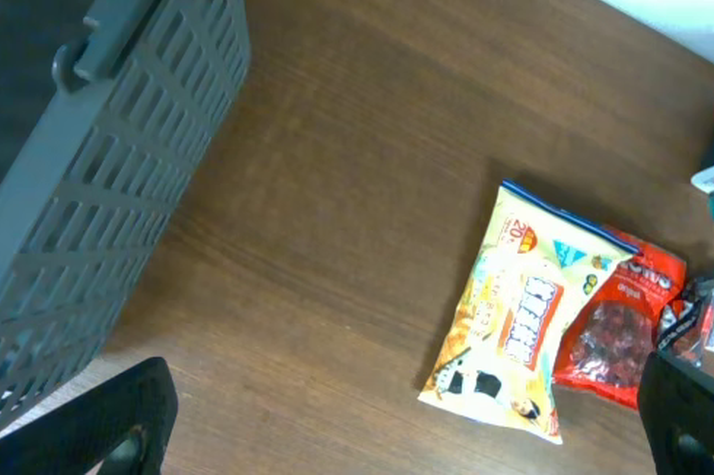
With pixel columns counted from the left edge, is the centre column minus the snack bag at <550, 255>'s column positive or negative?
negative
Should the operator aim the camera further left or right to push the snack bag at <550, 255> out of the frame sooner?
left
